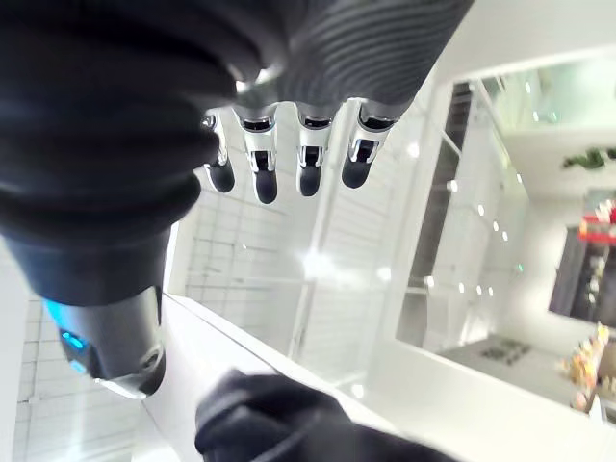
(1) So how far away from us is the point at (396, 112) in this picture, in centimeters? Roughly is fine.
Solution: About 9 centimeters.
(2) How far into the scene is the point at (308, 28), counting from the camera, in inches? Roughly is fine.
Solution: About 2 inches.
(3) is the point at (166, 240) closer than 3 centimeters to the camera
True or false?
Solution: False.
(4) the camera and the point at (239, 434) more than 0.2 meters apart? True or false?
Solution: False.
